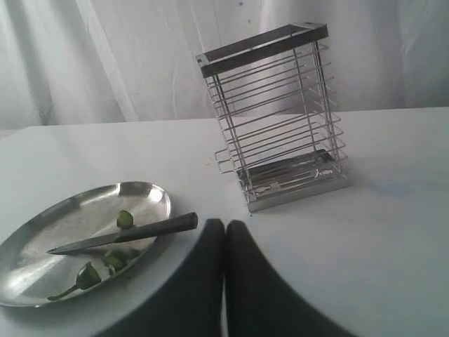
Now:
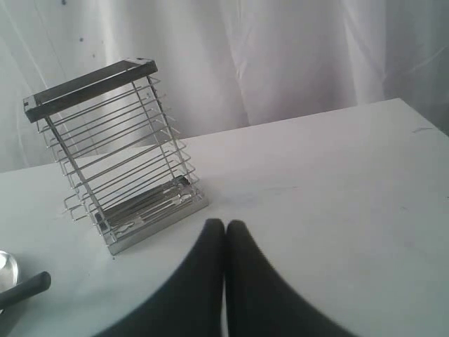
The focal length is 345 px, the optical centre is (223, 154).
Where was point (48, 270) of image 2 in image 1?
[196, 212]
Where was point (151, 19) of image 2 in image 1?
out of view
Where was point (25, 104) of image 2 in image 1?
[198, 60]
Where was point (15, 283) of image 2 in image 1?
[167, 217]
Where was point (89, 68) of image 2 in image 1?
[243, 33]
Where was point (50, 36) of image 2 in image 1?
[214, 0]
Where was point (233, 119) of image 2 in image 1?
[384, 100]
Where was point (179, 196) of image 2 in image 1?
[318, 170]
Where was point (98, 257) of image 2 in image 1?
[237, 211]
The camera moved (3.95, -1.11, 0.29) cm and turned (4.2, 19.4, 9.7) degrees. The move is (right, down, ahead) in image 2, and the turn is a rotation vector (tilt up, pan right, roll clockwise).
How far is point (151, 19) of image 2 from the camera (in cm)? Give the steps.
Same point in image 1: out of view, so can't triangulate
Depth by eye ≈ 82.7 cm
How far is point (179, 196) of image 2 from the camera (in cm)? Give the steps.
Same point in image 1: (318, 170)
Lens distortion: small
With the camera's turn undone = (318, 170) rotated by (-4.2, -19.4, -9.7) degrees = (203, 189)
Disparity in x = 203 - 179 = 24 px
Pixels from centre = 203 - 223 = -20 px
Depth = (focal length × move right - pixels from centre × move ahead) / disparity = (345 × 3.95 - (-20) × 0.29) / 24 = (1362.75 - (-5.8)) / 24 = 1368.55 / 24 = 57.0 cm
